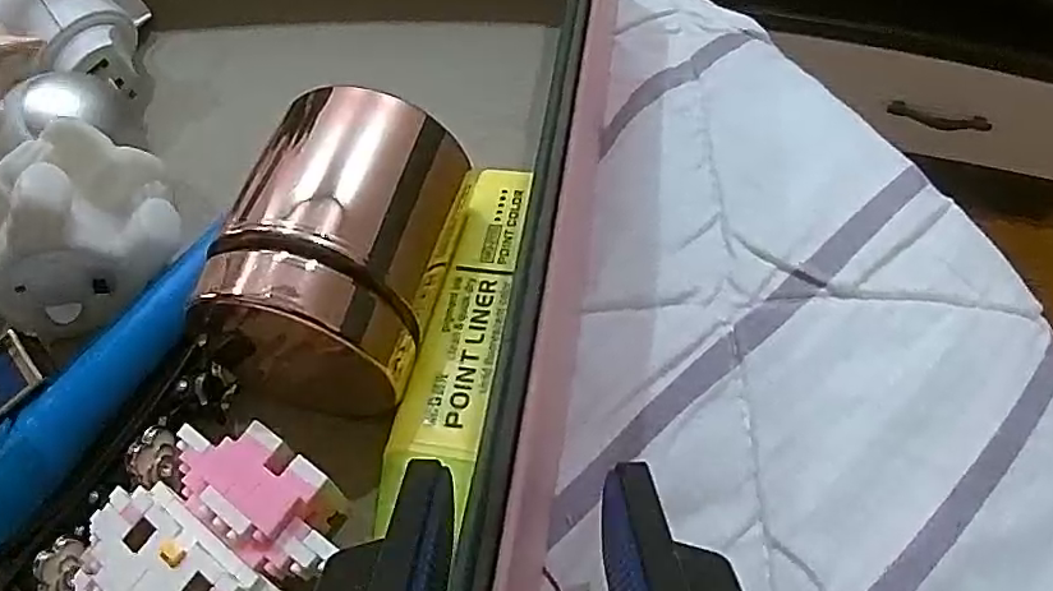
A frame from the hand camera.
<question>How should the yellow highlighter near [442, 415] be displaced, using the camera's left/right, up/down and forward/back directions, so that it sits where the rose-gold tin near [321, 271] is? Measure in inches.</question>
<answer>Left: 0.8 inches, up: 1.0 inches, back: 0.4 inches</answer>
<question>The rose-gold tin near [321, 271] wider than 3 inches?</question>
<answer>No</answer>
